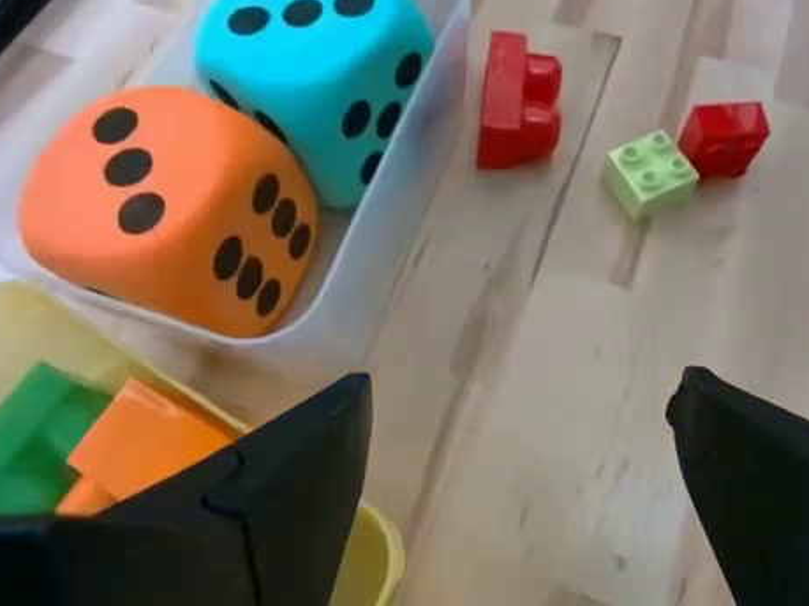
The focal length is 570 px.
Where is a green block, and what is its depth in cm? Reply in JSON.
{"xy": [651, 169], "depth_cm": 26.4}
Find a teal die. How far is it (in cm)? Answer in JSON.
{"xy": [311, 51], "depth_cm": 22.0}
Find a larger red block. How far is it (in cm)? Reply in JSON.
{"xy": [515, 101], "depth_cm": 27.5}
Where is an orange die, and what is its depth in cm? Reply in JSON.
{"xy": [175, 210], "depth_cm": 19.3}
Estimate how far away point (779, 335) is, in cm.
25.1
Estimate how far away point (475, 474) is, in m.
0.234
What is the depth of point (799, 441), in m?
0.074
